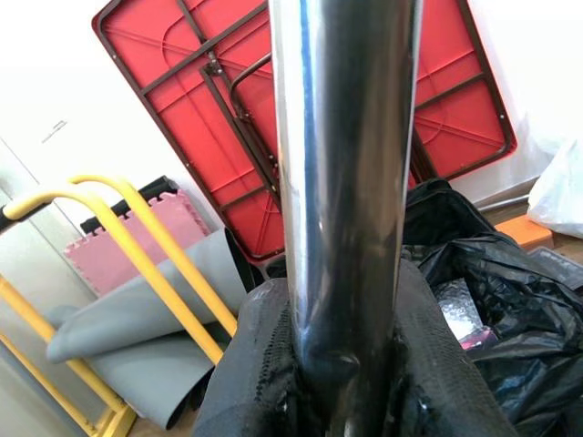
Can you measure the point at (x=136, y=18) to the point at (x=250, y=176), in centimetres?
53.0
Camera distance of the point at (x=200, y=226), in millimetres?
1255
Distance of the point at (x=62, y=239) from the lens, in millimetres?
1432
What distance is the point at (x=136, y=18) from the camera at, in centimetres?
100.6
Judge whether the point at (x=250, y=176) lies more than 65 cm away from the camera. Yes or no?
yes
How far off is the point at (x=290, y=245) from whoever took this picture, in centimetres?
6.1
